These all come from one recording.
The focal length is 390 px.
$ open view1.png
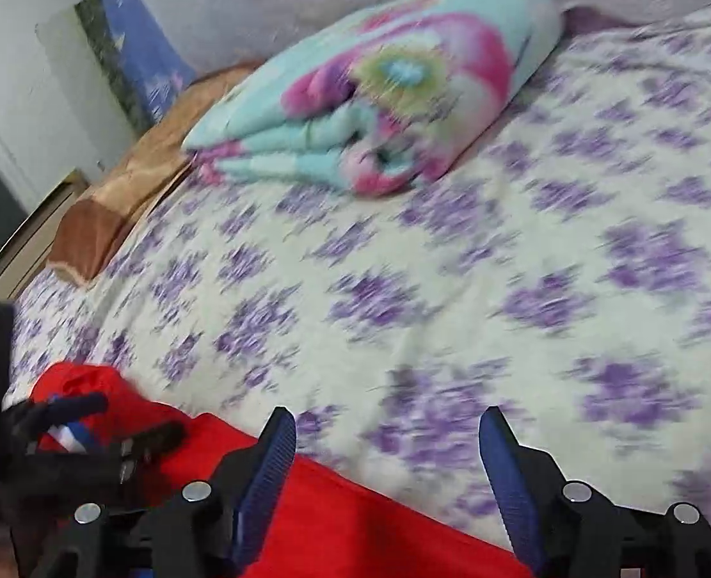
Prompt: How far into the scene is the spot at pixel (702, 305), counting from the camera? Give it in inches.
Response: 6.2 in

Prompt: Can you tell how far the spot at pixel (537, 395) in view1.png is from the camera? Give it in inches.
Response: 6.8 in

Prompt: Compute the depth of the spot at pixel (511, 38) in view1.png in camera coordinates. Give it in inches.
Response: 13.4 in

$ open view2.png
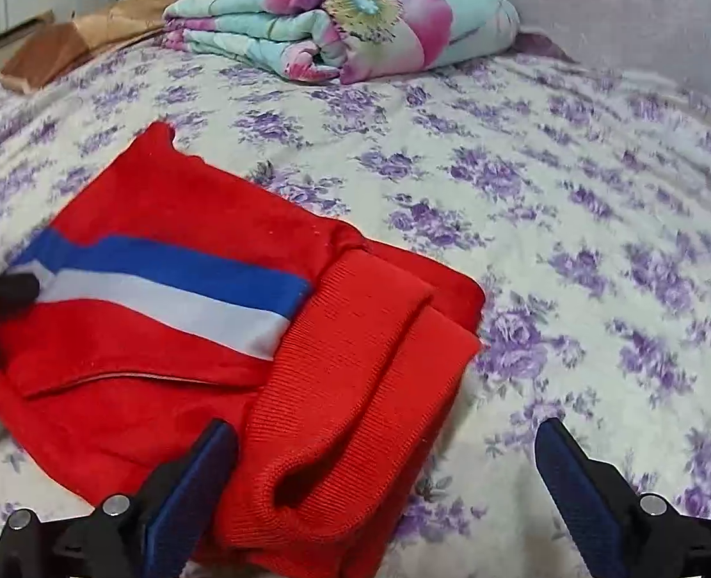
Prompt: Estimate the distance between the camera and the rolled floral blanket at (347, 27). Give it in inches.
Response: 12.9 in

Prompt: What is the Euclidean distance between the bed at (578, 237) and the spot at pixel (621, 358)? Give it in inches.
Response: 4.2 in

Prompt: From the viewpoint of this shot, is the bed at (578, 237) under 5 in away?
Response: no

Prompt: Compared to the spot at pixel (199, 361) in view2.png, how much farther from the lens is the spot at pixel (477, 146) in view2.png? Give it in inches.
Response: 8.0 in

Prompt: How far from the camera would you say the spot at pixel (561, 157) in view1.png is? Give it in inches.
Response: 11.7 in

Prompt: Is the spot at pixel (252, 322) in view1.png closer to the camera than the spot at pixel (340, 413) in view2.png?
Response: no

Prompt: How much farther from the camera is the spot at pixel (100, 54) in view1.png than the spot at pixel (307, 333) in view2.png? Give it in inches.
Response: 39.2 in

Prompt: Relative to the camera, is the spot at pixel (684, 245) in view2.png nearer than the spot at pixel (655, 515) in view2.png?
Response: no

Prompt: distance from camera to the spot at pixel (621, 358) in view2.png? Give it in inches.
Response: 6.9 in

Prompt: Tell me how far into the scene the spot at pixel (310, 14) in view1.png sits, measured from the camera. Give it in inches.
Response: 26.0 in

